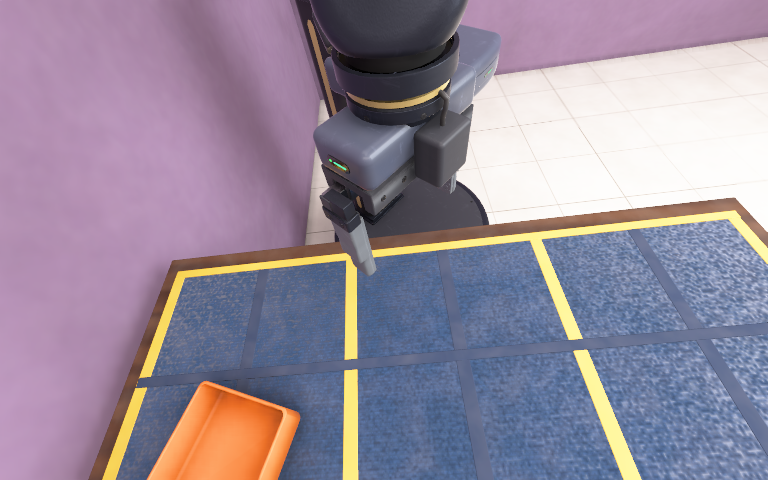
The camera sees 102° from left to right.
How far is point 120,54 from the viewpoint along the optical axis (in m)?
0.563

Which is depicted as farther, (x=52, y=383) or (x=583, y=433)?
(x=52, y=383)

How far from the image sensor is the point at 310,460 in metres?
0.361

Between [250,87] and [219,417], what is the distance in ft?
3.465

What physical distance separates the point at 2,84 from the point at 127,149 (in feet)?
0.570

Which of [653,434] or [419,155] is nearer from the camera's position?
[419,155]

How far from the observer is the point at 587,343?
0.396 m

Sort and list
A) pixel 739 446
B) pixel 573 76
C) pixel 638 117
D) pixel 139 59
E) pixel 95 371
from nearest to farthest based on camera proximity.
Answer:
pixel 739 446 < pixel 95 371 < pixel 139 59 < pixel 638 117 < pixel 573 76

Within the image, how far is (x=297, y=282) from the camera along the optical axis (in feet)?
1.628

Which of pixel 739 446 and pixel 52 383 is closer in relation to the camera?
pixel 739 446

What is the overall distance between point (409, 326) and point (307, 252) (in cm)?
22.1

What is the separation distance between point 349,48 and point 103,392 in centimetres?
60.4

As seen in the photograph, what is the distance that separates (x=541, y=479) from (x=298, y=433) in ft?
0.901

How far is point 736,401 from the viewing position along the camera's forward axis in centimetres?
34.6

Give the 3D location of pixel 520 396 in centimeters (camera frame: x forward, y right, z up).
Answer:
(37.3, 16.3, -18.7)

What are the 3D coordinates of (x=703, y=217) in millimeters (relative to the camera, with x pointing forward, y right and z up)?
(477, 489, 34)

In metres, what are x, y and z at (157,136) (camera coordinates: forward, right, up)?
(0.630, -0.458, 0.209)

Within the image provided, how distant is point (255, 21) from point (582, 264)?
1.385m

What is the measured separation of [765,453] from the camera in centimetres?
32.0

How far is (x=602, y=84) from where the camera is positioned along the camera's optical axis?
1913 mm

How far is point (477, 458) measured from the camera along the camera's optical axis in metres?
0.344

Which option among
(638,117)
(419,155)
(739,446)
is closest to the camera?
(419,155)

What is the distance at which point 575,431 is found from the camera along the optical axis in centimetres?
34.8
